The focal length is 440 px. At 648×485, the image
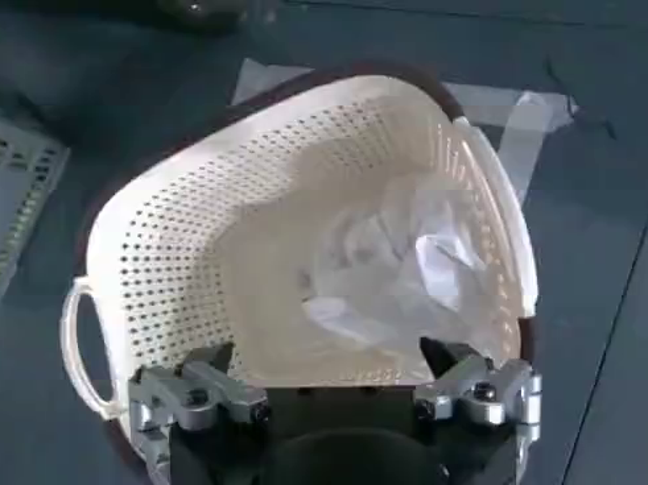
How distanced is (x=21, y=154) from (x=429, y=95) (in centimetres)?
57.0

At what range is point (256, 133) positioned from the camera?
1.191 ft

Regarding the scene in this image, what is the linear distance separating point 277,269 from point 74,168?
0.38 meters

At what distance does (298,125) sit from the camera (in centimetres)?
36.4

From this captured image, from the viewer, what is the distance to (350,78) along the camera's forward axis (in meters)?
0.30

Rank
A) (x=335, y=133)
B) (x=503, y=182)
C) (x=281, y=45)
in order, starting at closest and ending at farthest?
(x=503, y=182) → (x=335, y=133) → (x=281, y=45)

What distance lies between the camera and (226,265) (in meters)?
0.52

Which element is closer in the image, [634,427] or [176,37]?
[634,427]

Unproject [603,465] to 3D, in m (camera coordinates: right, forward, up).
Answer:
(0.259, 0.405, -0.207)

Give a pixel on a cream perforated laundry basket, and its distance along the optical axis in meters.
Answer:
(205, 211), 0.468 meters

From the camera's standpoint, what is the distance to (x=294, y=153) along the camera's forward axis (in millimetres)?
413

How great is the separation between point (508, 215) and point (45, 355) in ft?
2.33

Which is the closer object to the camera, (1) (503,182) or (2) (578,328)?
(1) (503,182)

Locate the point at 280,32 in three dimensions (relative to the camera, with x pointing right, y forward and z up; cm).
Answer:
(-5.4, 54.2, 26.2)

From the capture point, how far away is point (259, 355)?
0.51 metres

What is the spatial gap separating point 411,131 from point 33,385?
69.3 centimetres

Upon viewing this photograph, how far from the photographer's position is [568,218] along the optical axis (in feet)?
1.39

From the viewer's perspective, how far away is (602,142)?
0.42 m
